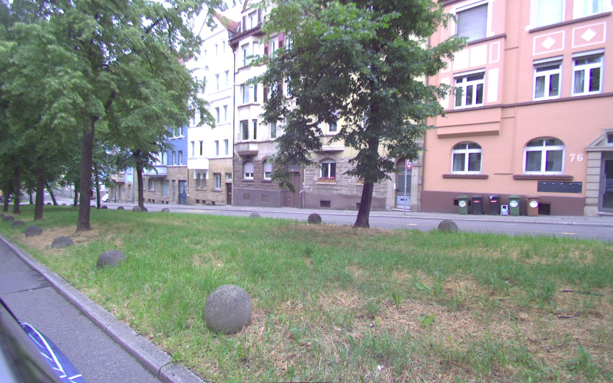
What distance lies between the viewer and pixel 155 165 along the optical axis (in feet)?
127

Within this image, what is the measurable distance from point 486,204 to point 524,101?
15.7ft

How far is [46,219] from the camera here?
388 inches

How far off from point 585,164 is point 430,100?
995 centimetres

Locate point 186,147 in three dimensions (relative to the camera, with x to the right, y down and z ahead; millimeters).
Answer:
(-12134, -4380, 33638)

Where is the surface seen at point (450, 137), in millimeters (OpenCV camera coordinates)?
(7729, -2706, 16594)

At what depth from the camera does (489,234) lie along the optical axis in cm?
564

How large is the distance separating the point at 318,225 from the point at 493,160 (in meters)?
12.3

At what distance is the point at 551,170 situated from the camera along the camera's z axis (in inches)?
546

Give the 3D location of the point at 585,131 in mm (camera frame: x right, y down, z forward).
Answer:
(11670, -2352, 13098)

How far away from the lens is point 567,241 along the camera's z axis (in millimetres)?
4933

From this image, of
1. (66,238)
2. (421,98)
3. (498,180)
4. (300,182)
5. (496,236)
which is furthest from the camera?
(300,182)

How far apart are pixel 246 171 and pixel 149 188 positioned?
755 inches

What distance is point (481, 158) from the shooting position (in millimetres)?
15627

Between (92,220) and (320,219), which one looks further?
(92,220)

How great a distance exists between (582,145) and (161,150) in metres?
38.5

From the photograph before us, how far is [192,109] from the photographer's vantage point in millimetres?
11730

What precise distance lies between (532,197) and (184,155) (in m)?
29.3

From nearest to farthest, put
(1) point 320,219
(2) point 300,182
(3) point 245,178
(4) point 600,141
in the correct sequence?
1. (1) point 320,219
2. (4) point 600,141
3. (2) point 300,182
4. (3) point 245,178

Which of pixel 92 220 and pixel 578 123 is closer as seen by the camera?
pixel 92 220

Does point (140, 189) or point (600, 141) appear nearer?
point (600, 141)

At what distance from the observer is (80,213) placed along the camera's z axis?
11366 mm

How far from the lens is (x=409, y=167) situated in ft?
58.9
